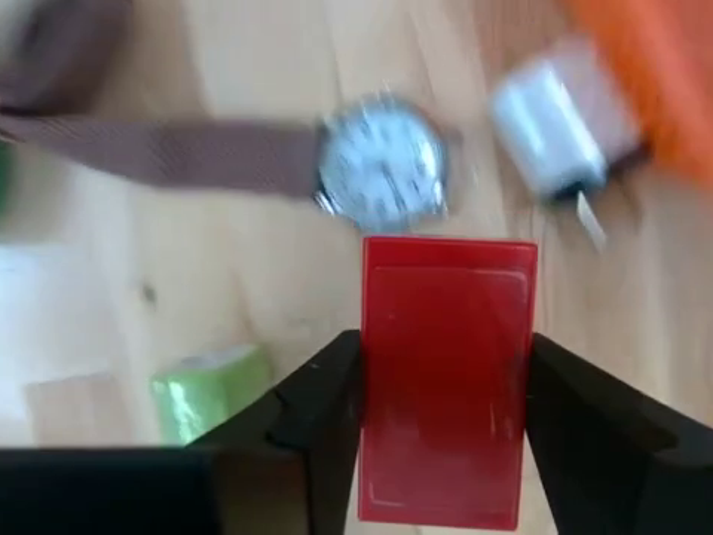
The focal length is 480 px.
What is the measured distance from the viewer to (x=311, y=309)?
16.3 centimetres

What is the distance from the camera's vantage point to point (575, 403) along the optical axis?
7.3cm

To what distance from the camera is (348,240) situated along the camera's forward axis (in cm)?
15.8

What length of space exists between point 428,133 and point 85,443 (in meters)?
0.165

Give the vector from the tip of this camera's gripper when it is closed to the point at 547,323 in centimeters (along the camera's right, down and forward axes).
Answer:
(4.2, -0.1, 4.2)

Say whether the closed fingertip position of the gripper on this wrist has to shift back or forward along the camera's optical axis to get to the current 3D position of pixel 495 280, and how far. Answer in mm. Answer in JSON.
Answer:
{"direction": "back", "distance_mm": 18}

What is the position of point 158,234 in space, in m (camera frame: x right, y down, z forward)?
(-0.066, -0.011, 0.168)

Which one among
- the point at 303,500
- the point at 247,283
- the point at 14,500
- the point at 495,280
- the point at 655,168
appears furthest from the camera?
the point at 247,283

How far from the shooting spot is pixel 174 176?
160 mm

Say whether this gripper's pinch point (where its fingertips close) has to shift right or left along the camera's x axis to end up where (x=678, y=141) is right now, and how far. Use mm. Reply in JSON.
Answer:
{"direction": "right", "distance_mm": 50}

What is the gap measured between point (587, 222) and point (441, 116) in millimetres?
54

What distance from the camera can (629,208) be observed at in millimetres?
141

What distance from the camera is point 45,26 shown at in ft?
0.457

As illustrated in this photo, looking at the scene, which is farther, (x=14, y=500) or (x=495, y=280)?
(x=495, y=280)

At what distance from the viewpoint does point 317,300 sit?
6.38 inches

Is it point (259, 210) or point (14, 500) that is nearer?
point (14, 500)

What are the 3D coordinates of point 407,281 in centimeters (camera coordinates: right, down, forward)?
(1.0, 0.3, 9.3)

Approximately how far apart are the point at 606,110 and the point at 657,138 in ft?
0.045

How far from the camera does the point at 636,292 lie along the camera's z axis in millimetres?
144

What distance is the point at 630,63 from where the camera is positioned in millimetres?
103

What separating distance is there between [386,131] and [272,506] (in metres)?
0.115

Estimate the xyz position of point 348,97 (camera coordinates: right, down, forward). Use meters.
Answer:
(-0.002, -0.053, 0.152)

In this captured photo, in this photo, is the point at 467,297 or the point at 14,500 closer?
the point at 14,500

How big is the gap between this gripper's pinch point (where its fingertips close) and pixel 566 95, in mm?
69

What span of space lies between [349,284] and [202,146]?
0.063 metres

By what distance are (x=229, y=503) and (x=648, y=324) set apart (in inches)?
5.75

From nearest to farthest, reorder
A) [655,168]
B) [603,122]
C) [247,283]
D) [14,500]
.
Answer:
1. [14,500]
2. [603,122]
3. [655,168]
4. [247,283]
